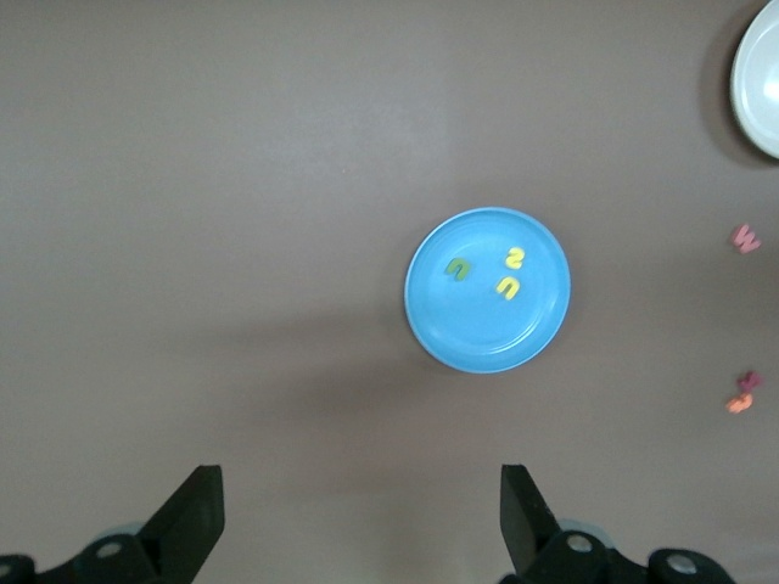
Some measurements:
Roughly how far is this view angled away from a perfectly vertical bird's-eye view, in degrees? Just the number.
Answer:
10
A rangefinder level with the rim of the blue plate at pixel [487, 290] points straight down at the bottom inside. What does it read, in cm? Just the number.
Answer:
1.8
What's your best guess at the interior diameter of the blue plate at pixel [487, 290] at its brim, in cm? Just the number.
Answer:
18.7
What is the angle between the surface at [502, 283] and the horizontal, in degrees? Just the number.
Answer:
4
